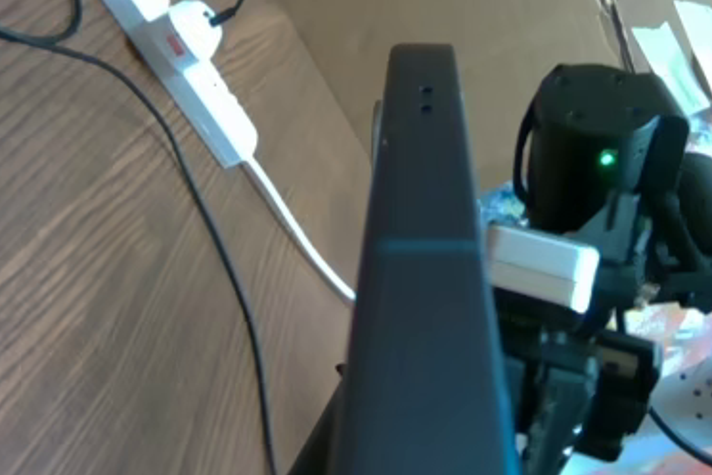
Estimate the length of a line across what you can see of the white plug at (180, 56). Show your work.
True size ~ 6.8 cm
Endpoints: (155, 74), (221, 27)
Size in pixels = sqrt((221 - 155)**2 + (74 - 27)**2) = 81 px
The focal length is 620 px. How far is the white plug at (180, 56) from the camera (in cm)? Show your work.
Distance from the camera = focal length * true size / size in pixels = 620 * 6.8 / 81 = 52.0 cm
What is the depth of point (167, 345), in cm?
42.8
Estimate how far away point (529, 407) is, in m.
0.253
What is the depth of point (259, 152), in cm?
66.6
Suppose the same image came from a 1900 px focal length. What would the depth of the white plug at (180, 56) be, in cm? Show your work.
Distance from the camera = focal length * true size / size in pixels = 1900 * 6.8 / 81 = 159.5 cm
